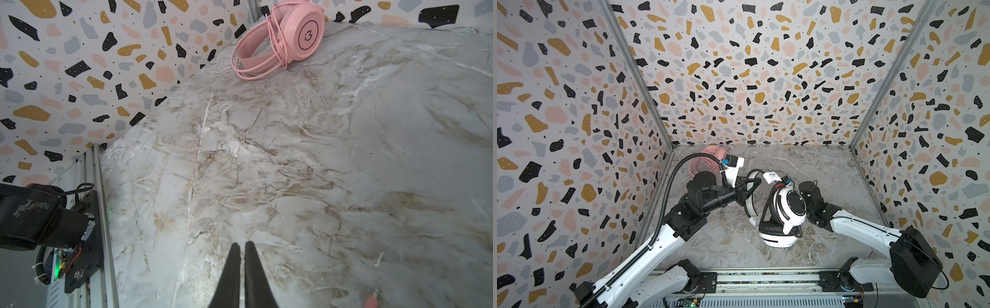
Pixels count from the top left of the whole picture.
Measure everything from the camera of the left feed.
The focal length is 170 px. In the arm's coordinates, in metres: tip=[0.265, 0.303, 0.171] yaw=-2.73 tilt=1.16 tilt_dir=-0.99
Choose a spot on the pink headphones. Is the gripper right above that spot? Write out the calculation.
Pink headphones: at (293, 34)
Going straight down, the gripper lands at: (285, 276)
Offset right in the image ≈ 0.090 m
Offset up in the image ≈ 0.378 m
Image right, in the arm's axes = (cos(yaw), sin(yaw)) = (cos(-2.73), sin(-2.73)) = (-0.916, -0.400)
Image up, in the arm's axes = (-sin(yaw), cos(yaw)) = (0.400, -0.916)
Move = offset right × image right + offset up × image up = 0.090 × (-0.916, -0.400) + 0.378 × (0.400, -0.916) = (0.069, -0.382) m
Target = tip + move = (0.265, 0.303) + (0.069, -0.382) = (0.334, -0.079) m
Distance to move = √(0.069² + (-0.382)²) = 0.388 m
Lined up (within 0.02 m)? 0.388 ≥ 0.02, so no
